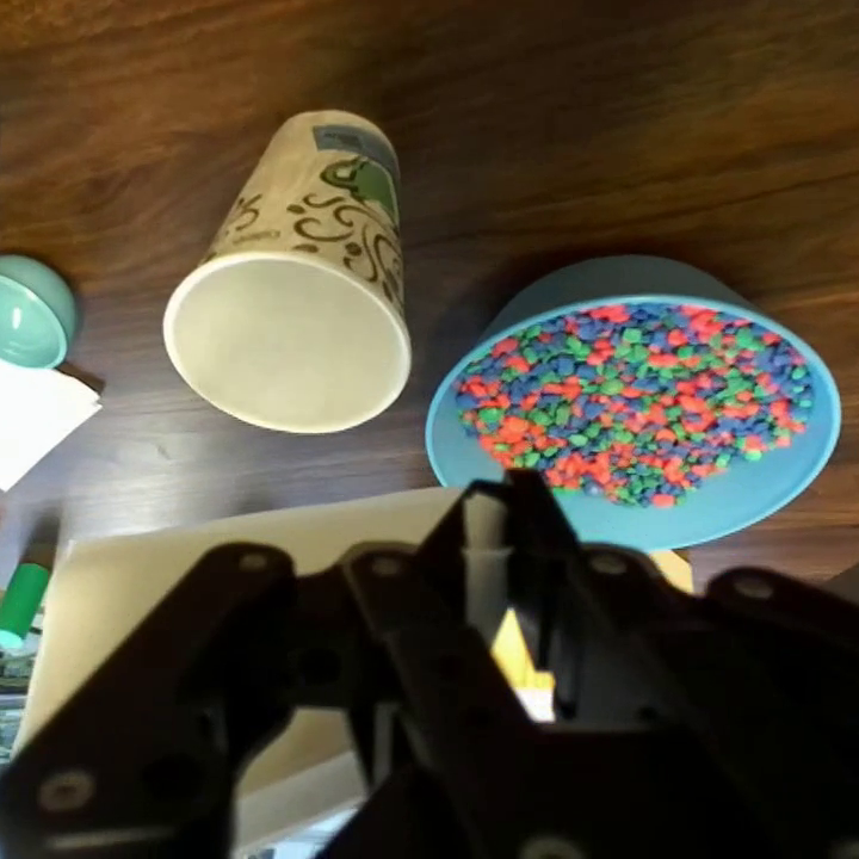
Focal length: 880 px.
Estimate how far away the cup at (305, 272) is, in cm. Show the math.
Real size ~ 7.9 cm
Edges: (183, 281), (403, 266)
Apparent size = sqrt((403 - 183)**2 + (281 - 266)**2) = 221 px
Distance from the camera = focal length * real size / apparent size = 880 * 7.9 / 221 = 31.5 cm
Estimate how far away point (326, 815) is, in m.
0.116
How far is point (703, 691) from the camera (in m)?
0.092
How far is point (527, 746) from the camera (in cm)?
8.2
